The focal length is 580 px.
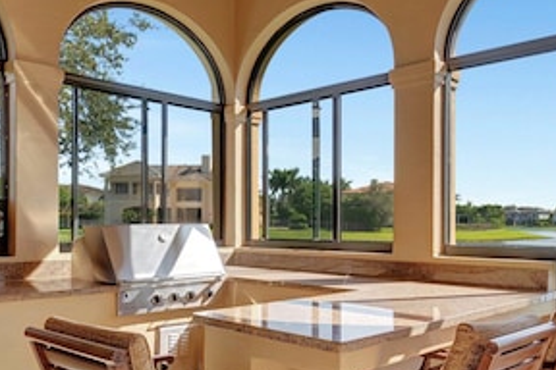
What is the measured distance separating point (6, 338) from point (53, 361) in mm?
1528

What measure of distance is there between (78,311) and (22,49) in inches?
69.0

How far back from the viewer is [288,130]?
16.3 ft

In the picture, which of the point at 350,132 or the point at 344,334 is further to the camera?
the point at 350,132

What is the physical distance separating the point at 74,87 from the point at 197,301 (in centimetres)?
178

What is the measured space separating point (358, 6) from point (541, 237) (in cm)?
214

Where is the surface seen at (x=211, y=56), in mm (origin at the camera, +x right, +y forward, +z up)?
(-582, 5186, 1099)

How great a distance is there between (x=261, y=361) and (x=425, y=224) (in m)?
1.98

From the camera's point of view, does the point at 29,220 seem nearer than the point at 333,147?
Yes

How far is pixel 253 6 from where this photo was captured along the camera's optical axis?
5.06 meters

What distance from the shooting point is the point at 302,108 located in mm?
4829

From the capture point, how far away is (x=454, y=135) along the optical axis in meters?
3.87

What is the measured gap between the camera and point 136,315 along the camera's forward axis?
3542 mm

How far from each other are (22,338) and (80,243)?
84 centimetres

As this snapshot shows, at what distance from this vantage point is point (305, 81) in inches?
190

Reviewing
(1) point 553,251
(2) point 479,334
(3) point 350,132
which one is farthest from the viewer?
(3) point 350,132

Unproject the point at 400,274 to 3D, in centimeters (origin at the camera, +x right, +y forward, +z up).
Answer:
(82, 388, -61)

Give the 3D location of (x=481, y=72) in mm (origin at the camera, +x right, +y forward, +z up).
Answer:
(1286, 3784, 700)

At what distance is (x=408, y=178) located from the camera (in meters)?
3.91

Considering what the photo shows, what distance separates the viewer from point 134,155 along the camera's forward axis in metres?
4.59

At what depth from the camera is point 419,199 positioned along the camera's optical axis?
151 inches

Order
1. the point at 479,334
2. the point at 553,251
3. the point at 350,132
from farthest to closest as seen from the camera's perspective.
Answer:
the point at 350,132 > the point at 553,251 > the point at 479,334
